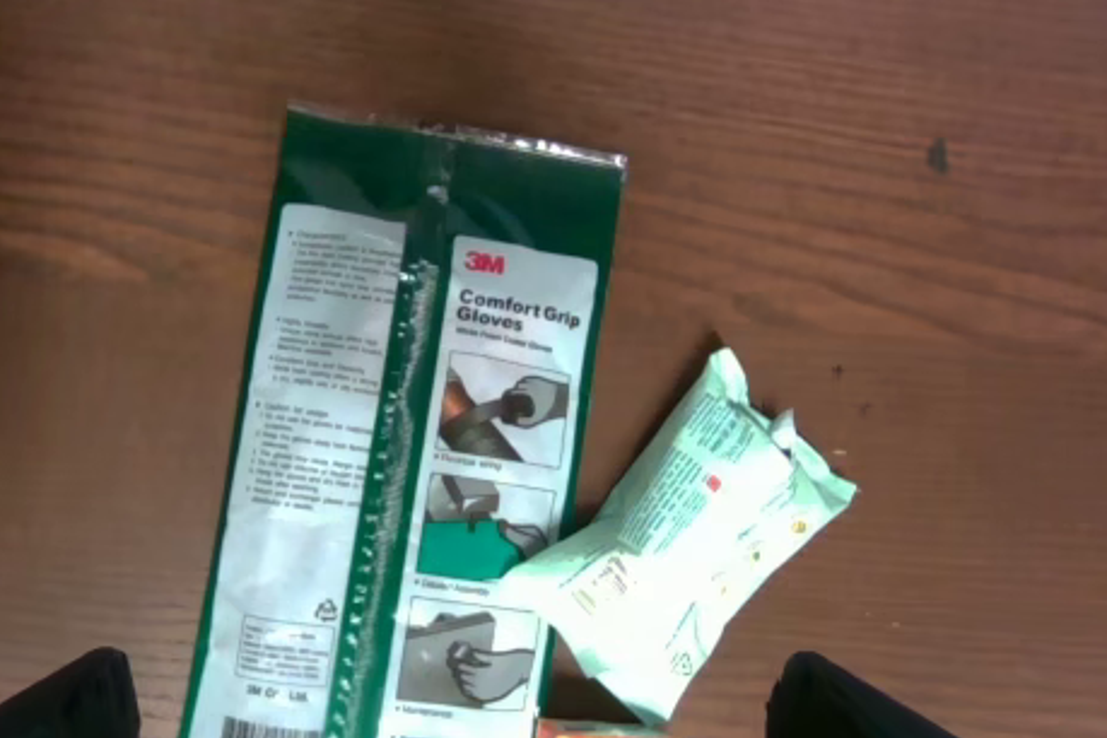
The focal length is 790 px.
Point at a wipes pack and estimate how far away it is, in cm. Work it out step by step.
Position in the image: (695, 539)
Endpoints: (576, 657), (794, 426)
Size in pixels = √((794 − 576)² + (657 − 426)²) = 318 px
Real size ≈ 12.4 cm
Distance from the camera = focal length × real size ÷ size in pixels = 790 × 12.4 ÷ 318 = 30.8 cm
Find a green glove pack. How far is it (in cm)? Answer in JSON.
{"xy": [391, 442], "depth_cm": 29.4}
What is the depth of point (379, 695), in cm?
28.5
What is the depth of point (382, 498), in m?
0.292
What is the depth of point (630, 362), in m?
0.320
